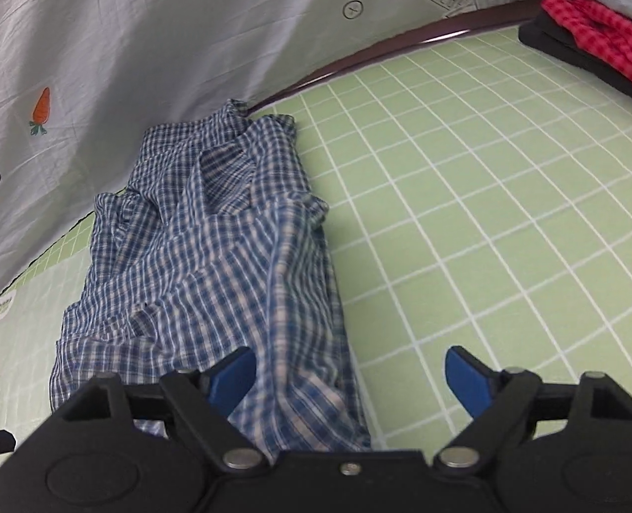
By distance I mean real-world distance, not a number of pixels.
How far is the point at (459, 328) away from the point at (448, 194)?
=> about 11.4 centimeters
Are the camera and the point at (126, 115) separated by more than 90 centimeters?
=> no
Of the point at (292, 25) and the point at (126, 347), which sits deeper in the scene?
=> the point at (292, 25)
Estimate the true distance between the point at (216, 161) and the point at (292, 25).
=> about 19.7 centimeters
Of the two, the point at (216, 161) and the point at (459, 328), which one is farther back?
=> the point at (216, 161)
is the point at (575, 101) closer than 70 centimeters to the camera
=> yes
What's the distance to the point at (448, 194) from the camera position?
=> about 27.2 centimeters
